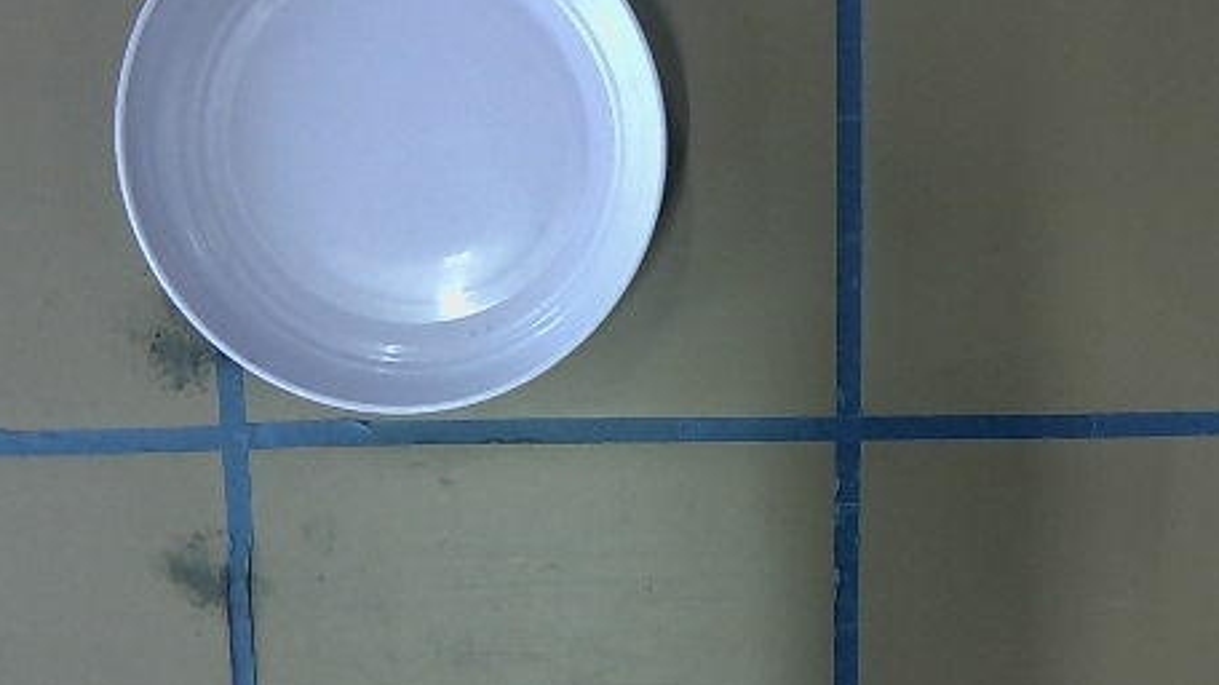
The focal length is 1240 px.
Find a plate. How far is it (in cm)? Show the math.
Position in the image: (394, 100)
Opposite edges: (116, 136), (664, 136)
Apparent span = 664 - 116 = 548 px
Actual span ~ 19.8 cm
Depth = focal length * actual span / apparent span = 1240 * 19.8 / 548 = 44.8 cm
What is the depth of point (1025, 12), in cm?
47.6
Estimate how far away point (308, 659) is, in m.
0.493
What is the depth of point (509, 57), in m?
0.469
